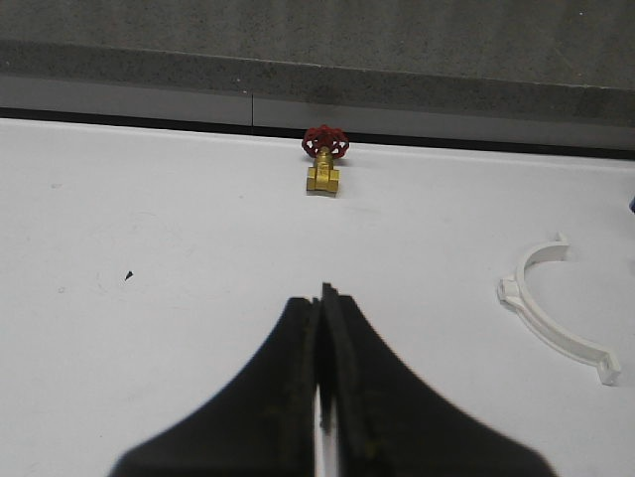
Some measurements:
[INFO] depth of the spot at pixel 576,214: 519 mm
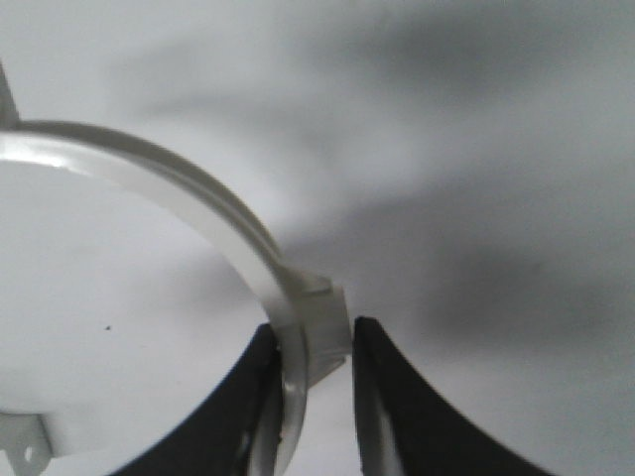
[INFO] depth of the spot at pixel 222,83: 163 mm
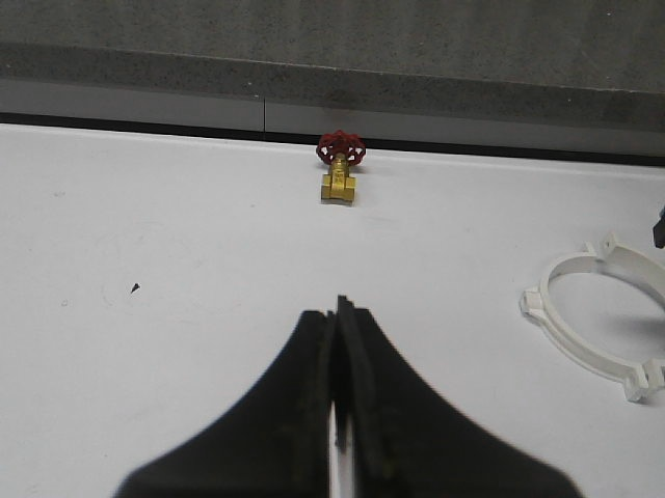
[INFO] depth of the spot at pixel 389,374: 91 mm
